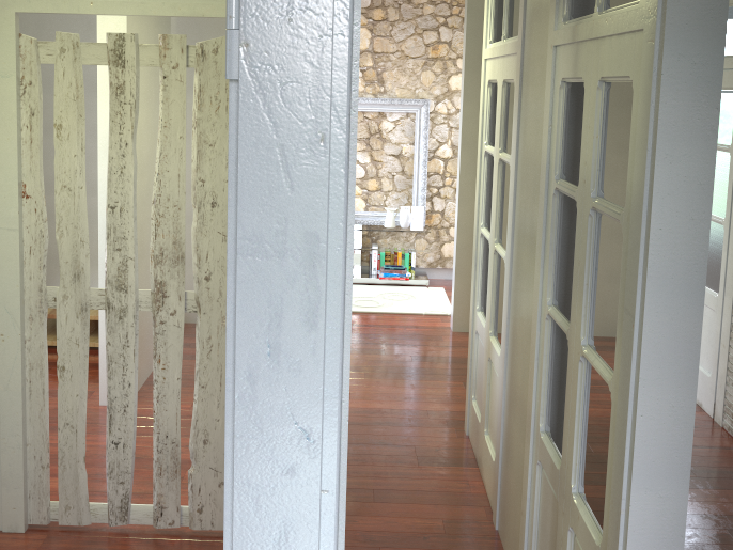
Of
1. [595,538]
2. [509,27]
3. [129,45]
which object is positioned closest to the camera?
[595,538]

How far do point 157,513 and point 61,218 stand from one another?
52.3 inches

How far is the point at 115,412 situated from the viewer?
4.02m

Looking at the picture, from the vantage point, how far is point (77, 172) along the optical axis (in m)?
3.81

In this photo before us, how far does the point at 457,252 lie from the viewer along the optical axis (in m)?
7.48

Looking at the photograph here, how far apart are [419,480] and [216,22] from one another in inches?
158

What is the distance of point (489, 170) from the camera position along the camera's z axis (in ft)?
16.4

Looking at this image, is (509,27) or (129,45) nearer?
(129,45)

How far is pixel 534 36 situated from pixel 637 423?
1.85m

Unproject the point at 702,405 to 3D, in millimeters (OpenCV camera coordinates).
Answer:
(2075, 800, 5996)

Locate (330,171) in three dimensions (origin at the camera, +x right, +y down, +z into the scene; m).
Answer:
(-0.04, -0.11, 0.97)

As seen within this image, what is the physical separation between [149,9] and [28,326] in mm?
1411

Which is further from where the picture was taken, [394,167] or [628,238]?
[394,167]

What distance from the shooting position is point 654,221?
2185 millimetres

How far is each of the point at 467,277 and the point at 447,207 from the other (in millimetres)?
2049

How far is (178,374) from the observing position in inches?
157

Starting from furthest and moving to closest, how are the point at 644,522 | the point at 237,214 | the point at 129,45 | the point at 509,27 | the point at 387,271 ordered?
1. the point at 387,271
2. the point at 509,27
3. the point at 129,45
4. the point at 644,522
5. the point at 237,214

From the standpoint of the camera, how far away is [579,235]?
287 cm

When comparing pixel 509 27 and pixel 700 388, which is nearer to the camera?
pixel 509 27

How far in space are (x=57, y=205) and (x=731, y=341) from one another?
12.6 ft

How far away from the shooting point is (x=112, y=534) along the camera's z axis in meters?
4.09

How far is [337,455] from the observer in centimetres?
103

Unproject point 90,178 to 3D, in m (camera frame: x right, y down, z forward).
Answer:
(-2.17, -0.75, 7.33)
